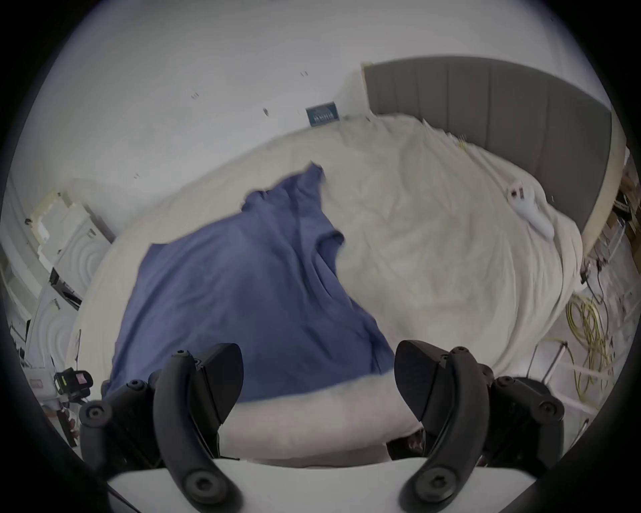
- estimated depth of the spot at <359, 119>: 756 millimetres
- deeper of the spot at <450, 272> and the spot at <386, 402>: the spot at <450, 272>
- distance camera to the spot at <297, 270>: 273 millimetres
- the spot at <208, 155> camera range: 902 millimetres
